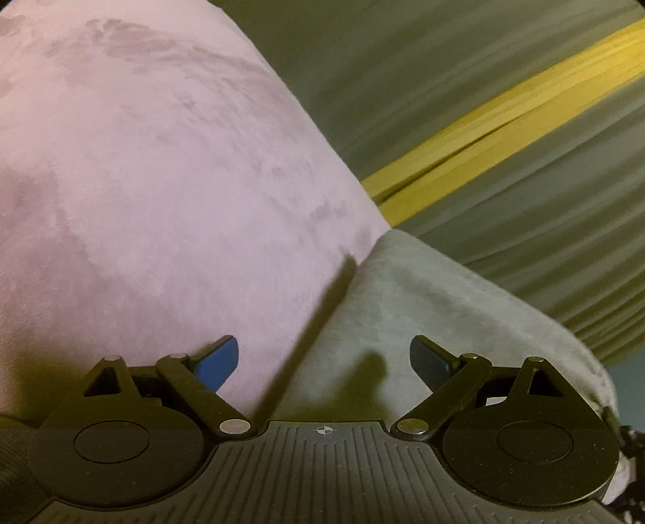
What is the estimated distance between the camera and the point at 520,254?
1138mm

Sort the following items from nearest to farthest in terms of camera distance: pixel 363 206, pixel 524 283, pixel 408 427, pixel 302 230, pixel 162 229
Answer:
pixel 408 427 < pixel 162 229 < pixel 302 230 < pixel 363 206 < pixel 524 283

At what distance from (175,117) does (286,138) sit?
160 millimetres

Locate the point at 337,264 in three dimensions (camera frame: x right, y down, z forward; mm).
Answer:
(12, -10, 319)

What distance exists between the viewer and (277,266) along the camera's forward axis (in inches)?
9.55

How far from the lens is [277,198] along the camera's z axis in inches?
11.10

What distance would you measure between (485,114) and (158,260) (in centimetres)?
119.3

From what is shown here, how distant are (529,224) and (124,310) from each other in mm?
1363

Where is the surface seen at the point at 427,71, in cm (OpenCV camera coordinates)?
(37.6, -74.7, 88.9)

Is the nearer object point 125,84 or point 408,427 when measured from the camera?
point 408,427

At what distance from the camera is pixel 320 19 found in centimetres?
86.7

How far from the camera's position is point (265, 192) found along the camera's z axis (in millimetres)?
270

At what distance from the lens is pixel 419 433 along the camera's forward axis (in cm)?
6.0

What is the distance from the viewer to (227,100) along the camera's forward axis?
0.28 metres

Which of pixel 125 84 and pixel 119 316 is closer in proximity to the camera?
pixel 119 316

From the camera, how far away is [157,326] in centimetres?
14.3

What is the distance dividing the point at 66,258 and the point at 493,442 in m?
0.18

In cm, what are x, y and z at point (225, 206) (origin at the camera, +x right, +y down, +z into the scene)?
(-7.8, -5.2, 22.2)

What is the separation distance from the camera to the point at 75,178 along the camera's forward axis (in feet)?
0.41

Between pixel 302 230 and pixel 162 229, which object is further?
pixel 302 230

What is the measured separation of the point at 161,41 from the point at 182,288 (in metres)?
0.28

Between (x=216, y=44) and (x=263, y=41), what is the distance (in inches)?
37.70

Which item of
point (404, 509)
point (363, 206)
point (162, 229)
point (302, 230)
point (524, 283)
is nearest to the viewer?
point (404, 509)
